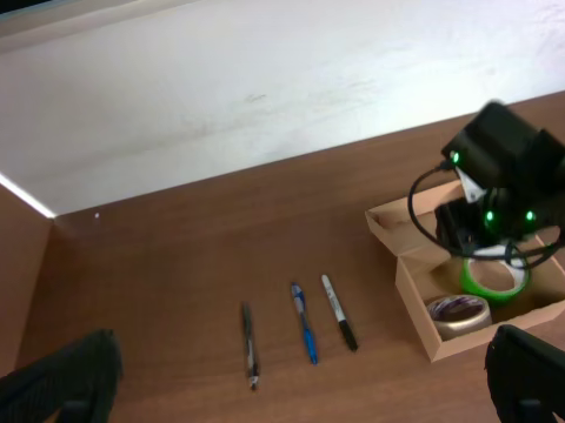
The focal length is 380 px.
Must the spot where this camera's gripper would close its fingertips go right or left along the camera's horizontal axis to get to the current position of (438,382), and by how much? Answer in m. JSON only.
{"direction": "right", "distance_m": 0.216}

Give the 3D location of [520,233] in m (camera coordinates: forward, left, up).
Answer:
(0.358, -0.234, -0.021)

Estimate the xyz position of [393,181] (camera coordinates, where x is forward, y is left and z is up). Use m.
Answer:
(0.735, -0.218, 0.059)

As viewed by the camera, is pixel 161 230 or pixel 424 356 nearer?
pixel 424 356

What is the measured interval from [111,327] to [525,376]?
0.736 meters

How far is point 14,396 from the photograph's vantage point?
65 millimetres

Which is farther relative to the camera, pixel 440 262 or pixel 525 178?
pixel 440 262

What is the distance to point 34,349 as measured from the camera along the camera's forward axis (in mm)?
708

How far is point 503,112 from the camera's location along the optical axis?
32.3cm

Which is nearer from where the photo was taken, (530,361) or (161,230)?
(530,361)

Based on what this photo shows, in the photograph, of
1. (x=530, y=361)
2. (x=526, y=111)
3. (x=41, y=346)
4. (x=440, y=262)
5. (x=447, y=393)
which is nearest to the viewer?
(x=530, y=361)

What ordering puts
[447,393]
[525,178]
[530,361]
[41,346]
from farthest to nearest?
[41,346]
[447,393]
[525,178]
[530,361]

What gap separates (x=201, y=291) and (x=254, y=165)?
0.967 feet

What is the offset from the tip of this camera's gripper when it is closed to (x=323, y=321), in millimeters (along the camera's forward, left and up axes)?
(519, -60, -144)

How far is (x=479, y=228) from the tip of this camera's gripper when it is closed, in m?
0.378

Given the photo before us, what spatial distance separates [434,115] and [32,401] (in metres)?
0.836

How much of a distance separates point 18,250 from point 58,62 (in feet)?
1.251

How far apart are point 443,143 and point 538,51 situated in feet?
0.780

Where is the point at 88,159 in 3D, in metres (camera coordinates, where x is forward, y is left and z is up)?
(0.769, 0.376, 0.102)

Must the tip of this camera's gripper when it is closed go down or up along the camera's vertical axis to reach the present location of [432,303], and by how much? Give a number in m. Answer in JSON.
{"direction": "down", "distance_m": 0.108}

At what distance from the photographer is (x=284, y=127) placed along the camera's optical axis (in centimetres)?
76.4

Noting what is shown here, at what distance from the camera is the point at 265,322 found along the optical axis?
2.087ft

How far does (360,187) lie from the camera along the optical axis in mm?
744

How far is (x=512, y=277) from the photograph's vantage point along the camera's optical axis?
0.575 meters

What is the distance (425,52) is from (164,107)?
475mm

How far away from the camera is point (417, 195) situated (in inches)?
26.07

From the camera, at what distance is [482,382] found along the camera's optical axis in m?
0.512
